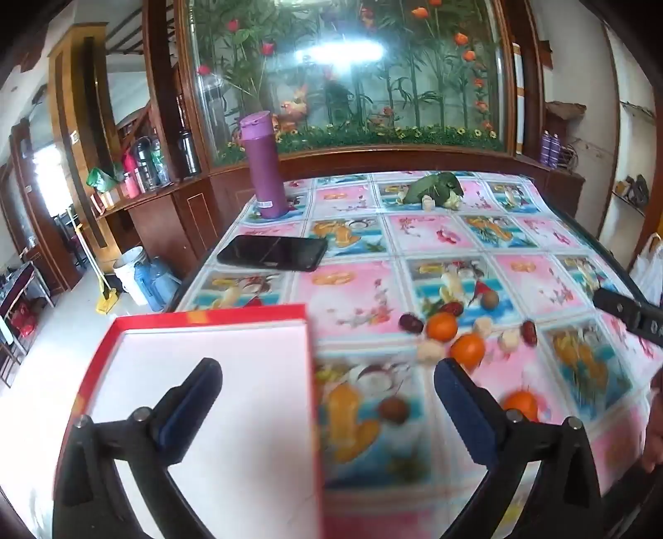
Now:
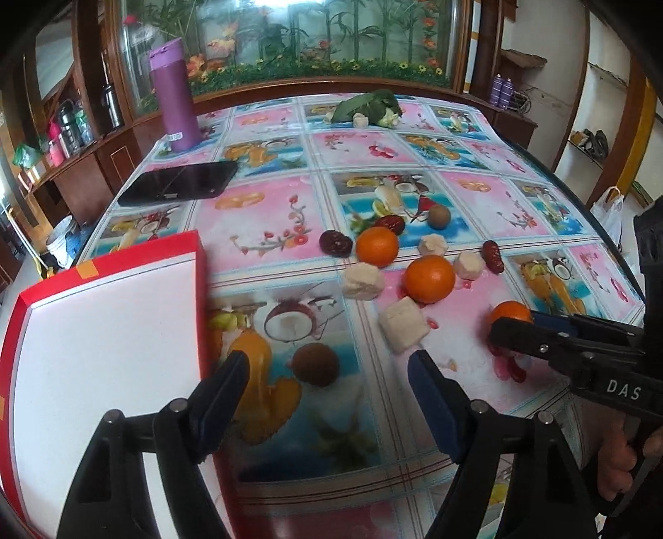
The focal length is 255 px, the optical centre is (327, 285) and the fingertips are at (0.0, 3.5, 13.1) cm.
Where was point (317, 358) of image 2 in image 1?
[393, 407]
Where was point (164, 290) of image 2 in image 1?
[276, 347]
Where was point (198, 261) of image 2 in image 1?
[306, 328]
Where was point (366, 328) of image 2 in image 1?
[430, 387]
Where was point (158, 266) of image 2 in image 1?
[269, 326]
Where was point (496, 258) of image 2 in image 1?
[532, 334]
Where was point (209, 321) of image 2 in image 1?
[314, 375]
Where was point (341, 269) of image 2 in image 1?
[415, 344]
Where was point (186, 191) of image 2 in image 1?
[285, 263]
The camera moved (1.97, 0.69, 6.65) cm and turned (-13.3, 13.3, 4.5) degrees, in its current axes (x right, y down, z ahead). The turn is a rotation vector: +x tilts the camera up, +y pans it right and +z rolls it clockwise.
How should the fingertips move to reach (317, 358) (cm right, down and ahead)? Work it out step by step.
Match in image 1: (393, 407)
Lens distortion: too large to triangulate
Depth ~ 14.4 cm
Right of the camera = (x - centre x) * depth / focal length = (317 - 327) * 14.4 / 255 = -0.6 cm
Down from the camera = (y - centre y) * depth / focal length = (358 - 285) * 14.4 / 255 = 4.1 cm
Offset = (right, down, depth) - fingertips = (-0.6, 4.1, 14.4) - (0.0, 3.5, 13.1) = (-0.6, 0.6, 1.3) cm
Is that point where the fingertips would close? maybe
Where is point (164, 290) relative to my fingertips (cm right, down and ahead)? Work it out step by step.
Match in image 1: (276, 347)
Lens distortion: too large to triangulate
Depth ~ 16.8 cm
Right of the camera ~ -12.6 cm
Down from the camera ~ 0.4 cm
Offset = (right, down, depth) - fingertips = (-12.6, 0.4, 16.8) - (0.0, 3.5, 13.1) = (-12.6, -3.1, 3.7) cm
Is that point where the fingertips would close? no
